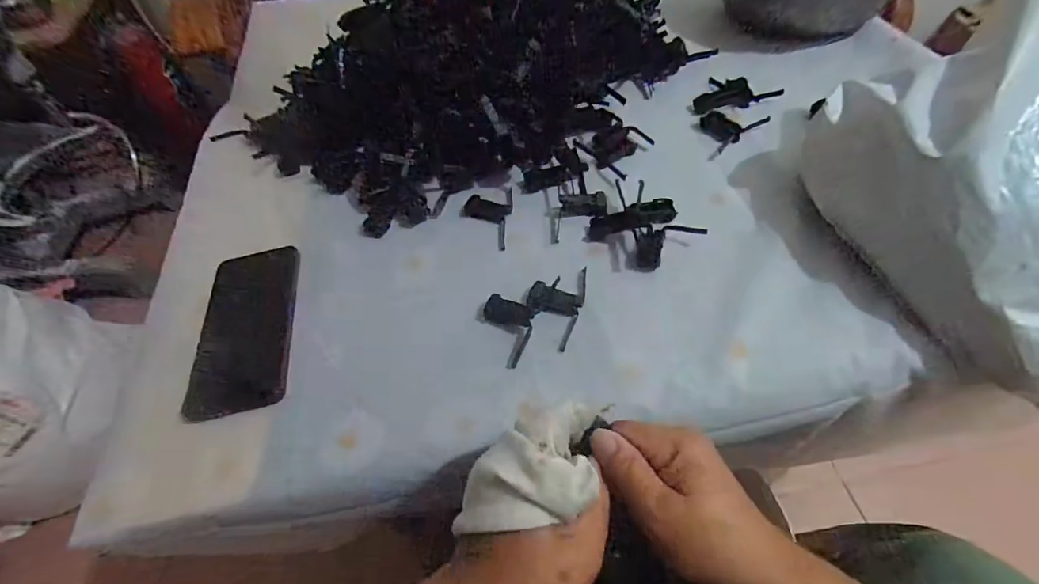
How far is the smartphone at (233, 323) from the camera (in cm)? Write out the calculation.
Opposite edges: (249, 255), (231, 415)
Real span across the view ~ 14.4 cm
Span in the image = sqrt((249 - 231)**2 + (415 - 255)**2) = 161 px
Focal length ~ 460 px
Distance = focal length * real span / span in the image = 460 * 14.4 / 161 = 41.1 cm
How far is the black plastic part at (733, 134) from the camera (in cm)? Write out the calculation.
Opposite edges: (708, 158), (770, 117)
Real span across the view ~ 8.3 cm
Span in the image = sqrt((770 - 708)**2 + (158 - 117)**2) = 74 px
Distance = focal length * real span / span in the image = 460 * 8.3 / 74 = 51.6 cm
